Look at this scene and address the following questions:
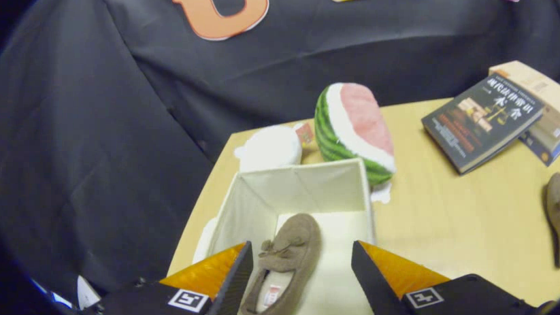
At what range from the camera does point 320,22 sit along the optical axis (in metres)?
0.529

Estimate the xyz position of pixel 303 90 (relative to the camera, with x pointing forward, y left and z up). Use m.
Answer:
(0.714, -0.077, 0.263)

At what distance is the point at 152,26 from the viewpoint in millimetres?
579

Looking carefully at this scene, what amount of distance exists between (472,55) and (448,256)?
0.732m

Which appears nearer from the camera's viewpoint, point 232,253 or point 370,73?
point 232,253

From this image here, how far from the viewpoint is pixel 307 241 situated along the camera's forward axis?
12.62 inches

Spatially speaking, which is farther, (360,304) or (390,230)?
(390,230)

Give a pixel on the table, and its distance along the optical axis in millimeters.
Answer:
(464, 220), 260 millimeters

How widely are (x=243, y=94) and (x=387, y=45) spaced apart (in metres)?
0.534

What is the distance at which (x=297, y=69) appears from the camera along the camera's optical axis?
664mm

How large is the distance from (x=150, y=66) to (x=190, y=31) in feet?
0.810

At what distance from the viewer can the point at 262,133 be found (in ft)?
1.628

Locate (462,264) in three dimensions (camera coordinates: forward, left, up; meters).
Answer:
(0.205, -0.271, -0.199)

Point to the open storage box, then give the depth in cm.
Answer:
(302,186), 33.0 cm

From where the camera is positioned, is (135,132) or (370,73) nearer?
(370,73)

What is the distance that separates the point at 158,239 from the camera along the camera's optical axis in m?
0.769

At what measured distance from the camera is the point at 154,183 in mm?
783

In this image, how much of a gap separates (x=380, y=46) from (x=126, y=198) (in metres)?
1.082

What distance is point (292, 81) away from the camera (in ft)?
2.284
